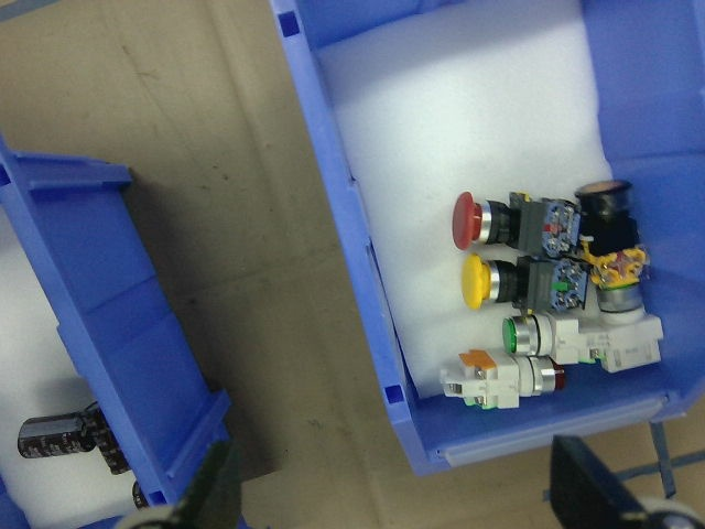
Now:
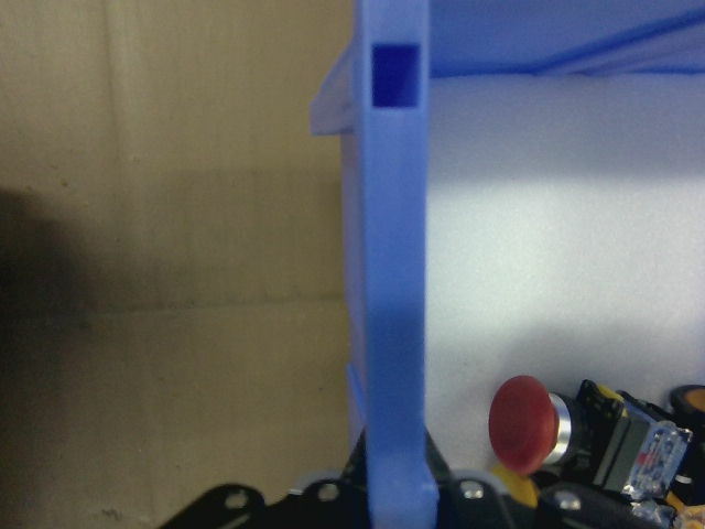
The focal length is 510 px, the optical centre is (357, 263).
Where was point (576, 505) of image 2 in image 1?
on the gripper
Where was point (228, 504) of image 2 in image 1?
on the gripper
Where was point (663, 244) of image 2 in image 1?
out of view
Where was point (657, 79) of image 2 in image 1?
out of view
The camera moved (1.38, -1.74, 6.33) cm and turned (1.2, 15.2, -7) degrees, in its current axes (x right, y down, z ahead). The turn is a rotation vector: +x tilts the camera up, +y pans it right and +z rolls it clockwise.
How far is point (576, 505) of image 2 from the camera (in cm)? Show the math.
Same point in image 1: it moves with the camera, so can't triangulate
Estimated depth: about 11.5 cm
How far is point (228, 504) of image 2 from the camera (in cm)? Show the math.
Same point in image 1: it moves with the camera, so can't triangulate
Estimated depth: about 11.4 cm
